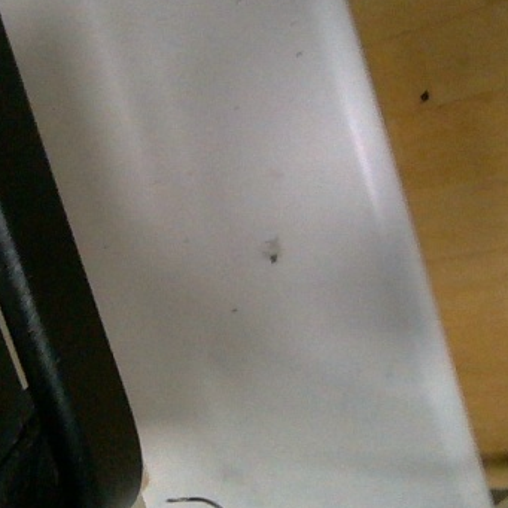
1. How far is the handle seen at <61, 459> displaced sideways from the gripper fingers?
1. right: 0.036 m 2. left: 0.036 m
2
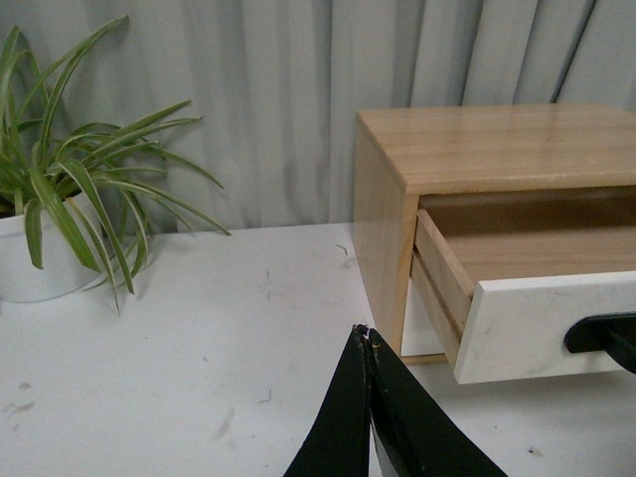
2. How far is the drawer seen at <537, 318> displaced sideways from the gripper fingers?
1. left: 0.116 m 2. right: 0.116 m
2
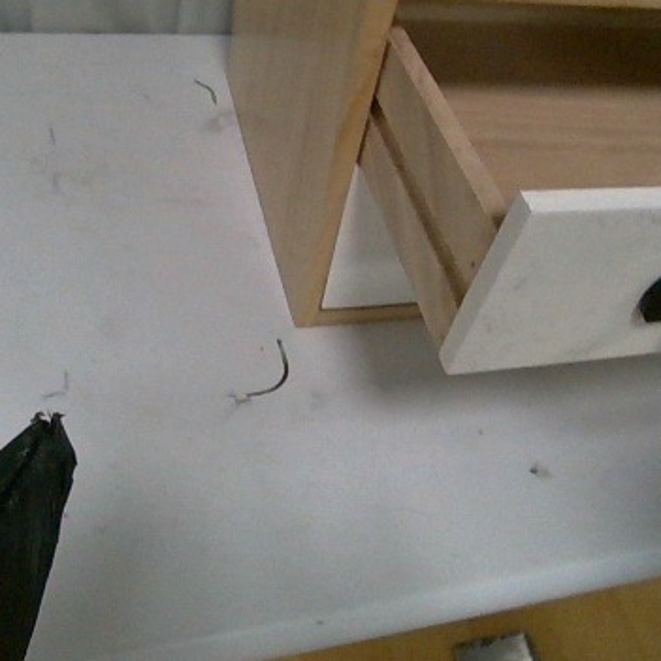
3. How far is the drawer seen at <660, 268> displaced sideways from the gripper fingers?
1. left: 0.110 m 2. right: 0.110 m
2
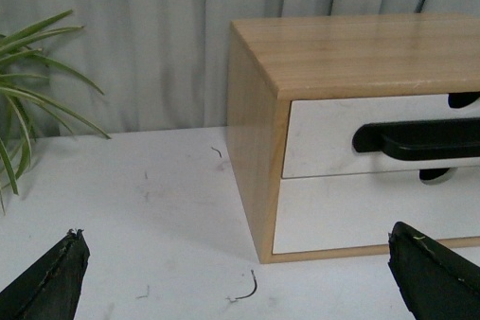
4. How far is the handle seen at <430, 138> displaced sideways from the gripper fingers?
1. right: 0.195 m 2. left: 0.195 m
1
